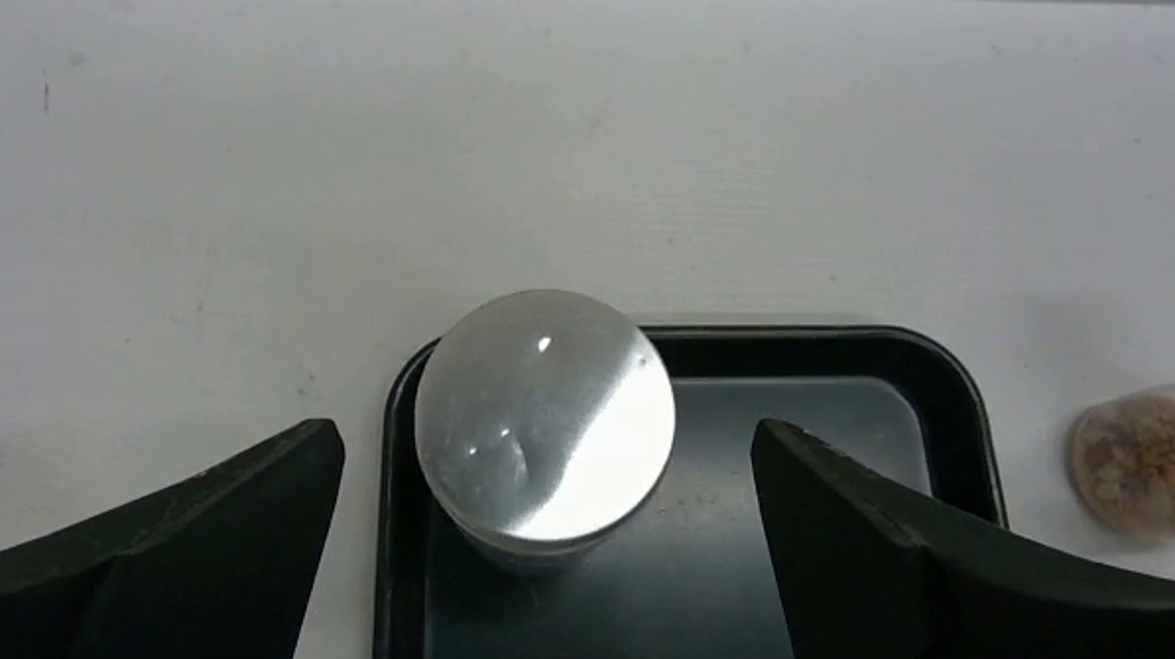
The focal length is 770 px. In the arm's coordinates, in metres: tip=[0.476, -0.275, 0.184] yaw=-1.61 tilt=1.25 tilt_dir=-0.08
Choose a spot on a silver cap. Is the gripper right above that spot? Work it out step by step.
Silver cap: pixel (544, 425)
Spot straight below the gripper: (538, 457)
Gap right in the picture ≈ 0.002 m
Gap up in the picture ≈ 0.007 m
Picture right, in the arm's axes = (cos(yaw), sin(yaw)) = (cos(-1.61), sin(-1.61)) = (-0.039, -0.999)
Picture up, in the arm's axes = (-sin(yaw), cos(yaw)) = (0.999, -0.039)
Move = gap right · picture right + gap up · picture up = 0.002 · (-0.039, -0.999) + 0.007 · (0.999, -0.039) = (0.007, -0.002) m
Goal = tip + move = (0.476, -0.275) + (0.007, -0.002) = (0.483, -0.277) m
Length of the move = √(0.007² + (-0.002)²) = 0.007 m
Lined up (within 0.02 m)? 0.007 < 0.02, so yes
